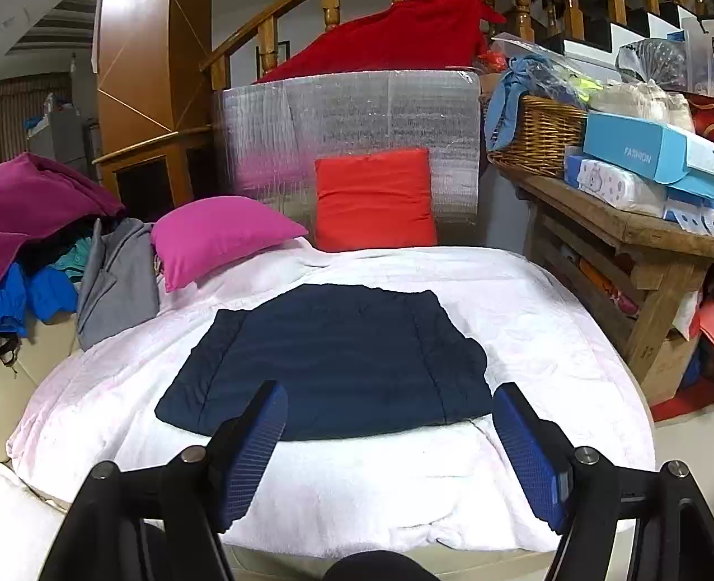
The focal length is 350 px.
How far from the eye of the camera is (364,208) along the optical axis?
1.169 m

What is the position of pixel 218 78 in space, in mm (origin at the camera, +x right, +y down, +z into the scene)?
(-562, -824, 1094)

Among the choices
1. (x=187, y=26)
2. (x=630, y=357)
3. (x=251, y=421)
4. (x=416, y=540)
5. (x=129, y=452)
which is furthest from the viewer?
(x=187, y=26)

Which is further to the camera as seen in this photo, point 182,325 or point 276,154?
point 276,154

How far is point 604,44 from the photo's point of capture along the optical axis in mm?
853

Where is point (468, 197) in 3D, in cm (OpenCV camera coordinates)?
(43.3, -36.6, 126.9)

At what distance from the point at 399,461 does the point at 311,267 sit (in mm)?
646

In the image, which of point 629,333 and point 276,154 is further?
point 276,154

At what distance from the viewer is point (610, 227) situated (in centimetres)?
50.3

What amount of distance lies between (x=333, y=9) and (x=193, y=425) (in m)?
1.344

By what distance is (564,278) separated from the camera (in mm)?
1074

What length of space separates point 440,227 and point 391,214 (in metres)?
0.282

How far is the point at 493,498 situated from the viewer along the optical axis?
371 mm

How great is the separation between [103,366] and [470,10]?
5.093 ft

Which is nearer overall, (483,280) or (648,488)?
(648,488)

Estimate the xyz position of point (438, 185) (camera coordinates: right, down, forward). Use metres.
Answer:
(0.308, -0.405, 1.256)

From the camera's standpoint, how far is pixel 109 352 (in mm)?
689

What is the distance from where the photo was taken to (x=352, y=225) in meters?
1.156

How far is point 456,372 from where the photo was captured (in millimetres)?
496

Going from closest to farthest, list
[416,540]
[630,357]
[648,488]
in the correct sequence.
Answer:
[648,488], [416,540], [630,357]

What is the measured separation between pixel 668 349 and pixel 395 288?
32.64 inches

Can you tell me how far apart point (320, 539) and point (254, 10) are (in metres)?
4.187

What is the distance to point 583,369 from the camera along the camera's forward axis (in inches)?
20.29
